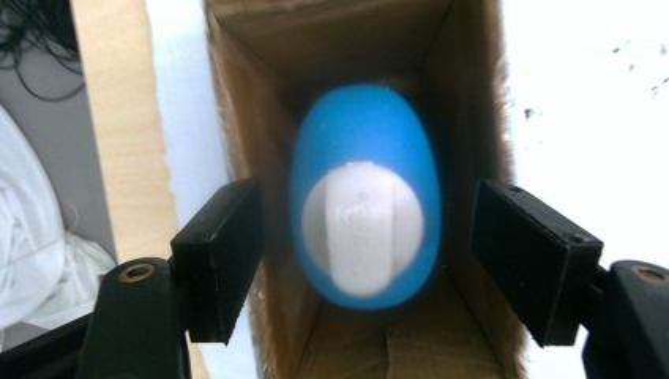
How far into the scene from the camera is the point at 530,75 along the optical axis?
0.257 metres

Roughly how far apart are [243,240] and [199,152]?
22.6cm

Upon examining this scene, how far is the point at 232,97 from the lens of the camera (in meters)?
0.123

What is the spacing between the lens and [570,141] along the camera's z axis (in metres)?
0.257

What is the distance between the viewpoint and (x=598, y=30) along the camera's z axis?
0.821 ft

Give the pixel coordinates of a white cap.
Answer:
[362,228]

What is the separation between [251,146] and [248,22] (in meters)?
0.045

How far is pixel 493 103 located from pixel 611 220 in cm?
22.3

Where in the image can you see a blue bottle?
(363, 207)

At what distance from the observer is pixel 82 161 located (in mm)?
910

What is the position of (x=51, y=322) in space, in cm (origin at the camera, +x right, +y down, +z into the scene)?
(-75.7, 36.0, 91.0)

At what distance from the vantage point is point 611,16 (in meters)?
0.249

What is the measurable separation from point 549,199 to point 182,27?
0.329m

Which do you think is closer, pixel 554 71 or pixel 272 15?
pixel 272 15

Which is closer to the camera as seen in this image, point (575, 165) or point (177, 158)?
point (575, 165)

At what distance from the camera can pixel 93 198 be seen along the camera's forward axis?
911 millimetres

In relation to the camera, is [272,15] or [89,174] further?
[89,174]

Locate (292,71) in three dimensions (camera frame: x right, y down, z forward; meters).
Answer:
(-0.022, -0.064, 0.186)

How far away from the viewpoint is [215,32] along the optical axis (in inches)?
4.58
